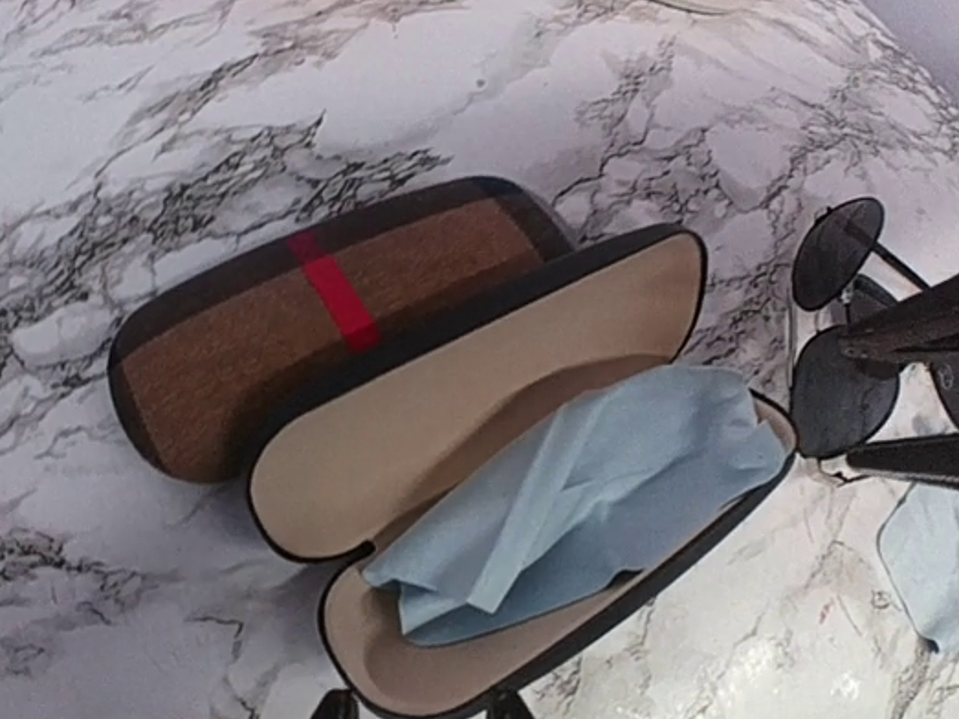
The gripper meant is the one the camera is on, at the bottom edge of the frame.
left-right and up-down from the gripper axis to the plaid case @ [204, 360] (inches): 2.3 to the left, 1.1 up
TCP to the plaid case along tool axis (inches): 3.4
gripper advance to level with the light blue cloth @ [615, 481] (inches): 3.5
lateral correction for the light blue cloth @ [615, 481]: right
